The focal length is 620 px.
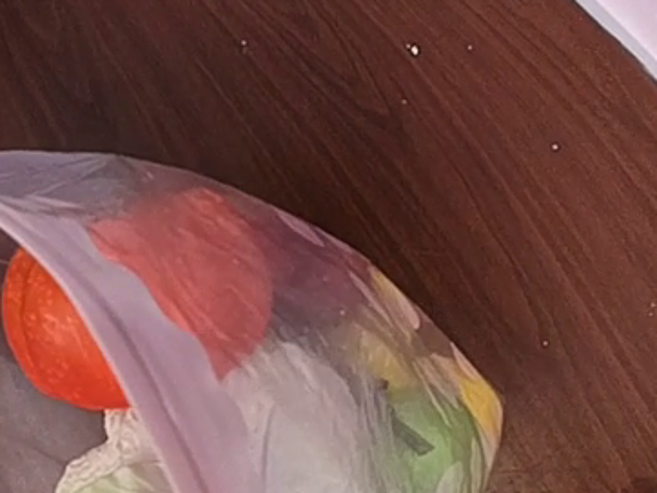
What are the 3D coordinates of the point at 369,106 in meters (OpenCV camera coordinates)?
(0.033, -0.108, 0.470)

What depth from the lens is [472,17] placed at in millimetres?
506

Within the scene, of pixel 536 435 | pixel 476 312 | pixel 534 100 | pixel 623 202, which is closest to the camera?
pixel 536 435

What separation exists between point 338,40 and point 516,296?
9.88 inches

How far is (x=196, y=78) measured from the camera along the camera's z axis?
483 mm

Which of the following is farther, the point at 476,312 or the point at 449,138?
the point at 449,138

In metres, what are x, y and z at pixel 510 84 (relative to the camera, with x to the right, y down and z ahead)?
(0.151, -0.131, 0.478)

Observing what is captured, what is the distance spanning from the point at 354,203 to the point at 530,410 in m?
0.186

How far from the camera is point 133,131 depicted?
0.465 metres

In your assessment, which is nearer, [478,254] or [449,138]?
[478,254]

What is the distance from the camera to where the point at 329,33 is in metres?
0.499

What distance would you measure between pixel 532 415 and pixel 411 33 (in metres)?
0.317

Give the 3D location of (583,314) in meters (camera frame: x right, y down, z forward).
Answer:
(0.178, 0.045, 0.404)

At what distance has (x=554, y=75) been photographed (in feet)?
1.582

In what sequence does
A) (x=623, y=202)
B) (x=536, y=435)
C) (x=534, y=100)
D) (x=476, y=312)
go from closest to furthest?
(x=536, y=435)
(x=476, y=312)
(x=623, y=202)
(x=534, y=100)

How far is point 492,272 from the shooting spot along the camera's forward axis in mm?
416

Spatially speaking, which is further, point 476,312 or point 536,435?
point 476,312

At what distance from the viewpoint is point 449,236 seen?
0.427 m

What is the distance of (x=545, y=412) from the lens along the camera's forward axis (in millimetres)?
379

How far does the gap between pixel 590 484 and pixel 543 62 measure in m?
0.332

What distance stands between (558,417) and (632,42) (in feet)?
1.127

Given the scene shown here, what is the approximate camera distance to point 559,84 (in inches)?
18.83

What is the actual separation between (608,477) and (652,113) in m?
0.296
